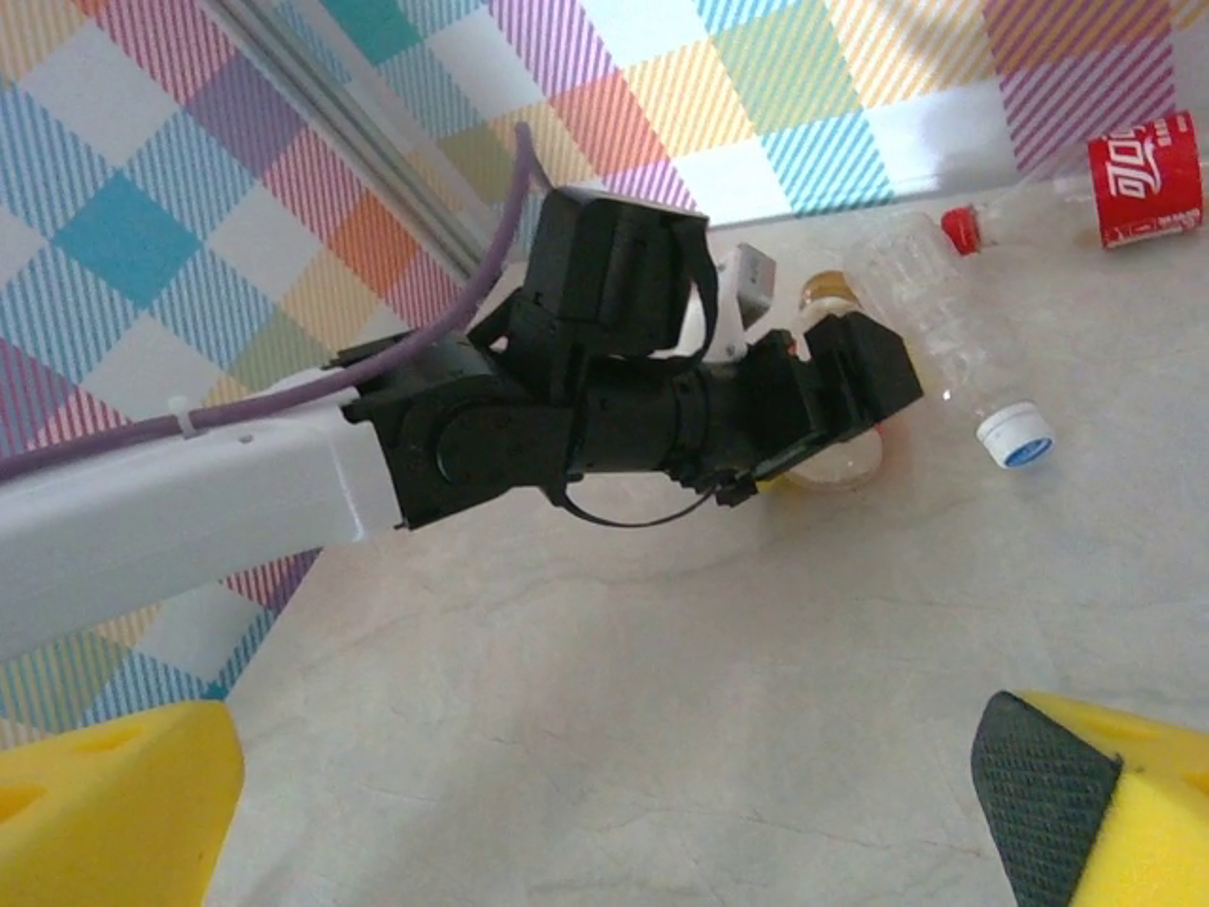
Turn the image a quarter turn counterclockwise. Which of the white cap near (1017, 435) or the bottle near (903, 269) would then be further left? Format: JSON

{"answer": "the bottle"}

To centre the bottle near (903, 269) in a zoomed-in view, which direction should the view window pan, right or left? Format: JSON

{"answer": "right"}

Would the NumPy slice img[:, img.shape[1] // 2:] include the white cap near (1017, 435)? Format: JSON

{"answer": "yes"}

